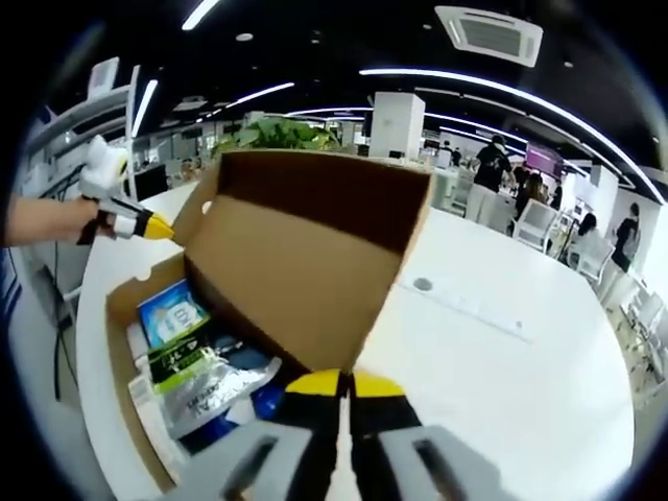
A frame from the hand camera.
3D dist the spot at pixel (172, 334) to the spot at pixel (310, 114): 706.0 centimeters
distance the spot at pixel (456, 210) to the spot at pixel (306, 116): 549.9 centimeters
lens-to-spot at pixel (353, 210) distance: 17.8 centimeters
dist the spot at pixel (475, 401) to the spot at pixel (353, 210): 26.1 centimeters
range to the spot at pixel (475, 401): 19.6 centimeters
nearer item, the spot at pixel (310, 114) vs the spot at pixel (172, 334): The spot at pixel (172, 334)
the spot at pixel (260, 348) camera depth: 18.6 centimeters
